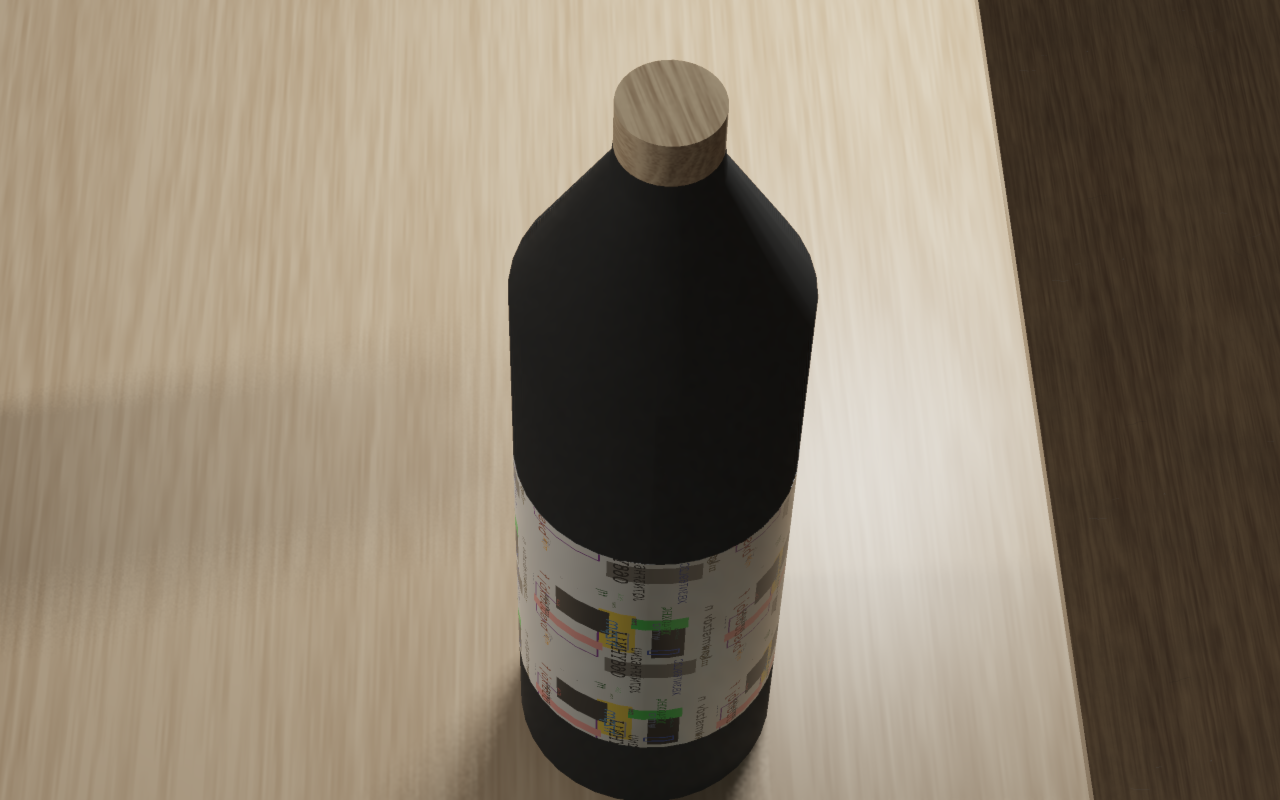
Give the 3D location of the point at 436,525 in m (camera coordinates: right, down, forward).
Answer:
(-0.075, 0.046, 0.981)

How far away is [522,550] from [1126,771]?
1.117 m

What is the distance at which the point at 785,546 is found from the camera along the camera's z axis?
83.9cm

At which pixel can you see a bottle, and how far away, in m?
(656, 447), 0.741 m

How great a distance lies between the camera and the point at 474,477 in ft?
3.260

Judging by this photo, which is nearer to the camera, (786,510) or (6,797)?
(786,510)

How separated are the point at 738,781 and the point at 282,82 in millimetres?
369

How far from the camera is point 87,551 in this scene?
97.1cm

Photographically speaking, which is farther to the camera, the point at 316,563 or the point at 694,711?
the point at 316,563

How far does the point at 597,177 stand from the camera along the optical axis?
0.715 m

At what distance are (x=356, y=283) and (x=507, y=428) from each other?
92mm

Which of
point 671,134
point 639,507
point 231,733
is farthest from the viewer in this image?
point 231,733

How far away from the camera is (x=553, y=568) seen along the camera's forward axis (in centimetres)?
81.7

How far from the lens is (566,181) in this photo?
3.535 feet

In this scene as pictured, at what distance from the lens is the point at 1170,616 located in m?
1.941

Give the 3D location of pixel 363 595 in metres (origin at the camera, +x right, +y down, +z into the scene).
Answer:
(-0.100, 0.071, 0.963)

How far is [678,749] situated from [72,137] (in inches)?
15.17

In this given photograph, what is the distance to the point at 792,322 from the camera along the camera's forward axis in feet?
2.418
